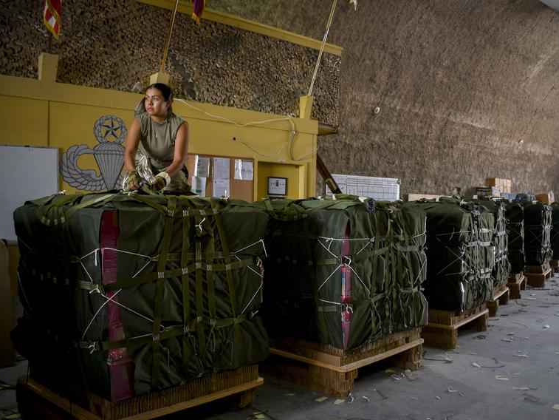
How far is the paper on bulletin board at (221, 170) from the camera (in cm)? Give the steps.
Edge pixels: (221, 157), (221, 180)
Physical size ≈ 35.5 cm
Apparent size = 180 - 157 = 23 px
Focal length ≈ 500 px
Depth = focal length * physical size / apparent size = 500 * 35.5 / 23 = 771.7 cm
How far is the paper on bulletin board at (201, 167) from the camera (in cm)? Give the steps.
Edge pixels: (202, 156), (202, 177)
Physical size ≈ 32.8 cm
Apparent size = 177 - 156 = 21 px
Depth = focal length * physical size / apparent size = 500 * 32.8 / 21 = 781.0 cm
